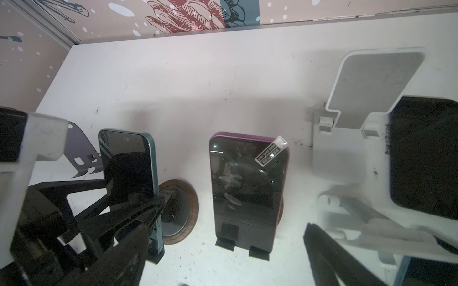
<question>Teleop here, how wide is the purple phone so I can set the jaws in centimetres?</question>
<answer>I'd say 7.0 centimeters.</answer>
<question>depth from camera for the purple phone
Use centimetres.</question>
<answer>Around 15.6 centimeters.</answer>
